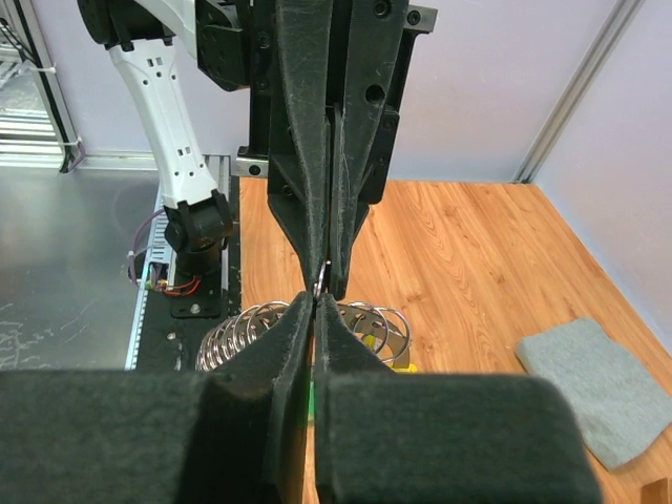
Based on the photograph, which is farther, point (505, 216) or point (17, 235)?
point (505, 216)

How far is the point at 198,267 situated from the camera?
0.610 meters

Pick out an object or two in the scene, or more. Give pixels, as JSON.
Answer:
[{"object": "green key", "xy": [312, 395]}]

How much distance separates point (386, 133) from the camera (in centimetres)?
19.7

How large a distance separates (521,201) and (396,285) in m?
0.434

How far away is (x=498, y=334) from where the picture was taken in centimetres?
65.7

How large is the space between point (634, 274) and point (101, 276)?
926 mm

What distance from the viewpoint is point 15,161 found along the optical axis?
758 mm

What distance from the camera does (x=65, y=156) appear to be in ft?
2.520

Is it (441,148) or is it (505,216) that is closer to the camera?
(505,216)

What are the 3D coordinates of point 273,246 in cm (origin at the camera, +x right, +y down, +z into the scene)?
(-10.4, -0.6, 71.5)

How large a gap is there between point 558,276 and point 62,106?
3.154 feet

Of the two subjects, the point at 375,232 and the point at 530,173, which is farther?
the point at 530,173

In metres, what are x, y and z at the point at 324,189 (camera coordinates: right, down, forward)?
(-0.003, -0.023, 0.156)

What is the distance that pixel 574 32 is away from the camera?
0.788 metres

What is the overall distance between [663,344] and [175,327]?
0.802 metres

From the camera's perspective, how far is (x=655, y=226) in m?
0.716

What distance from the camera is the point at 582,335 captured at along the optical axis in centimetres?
65.6
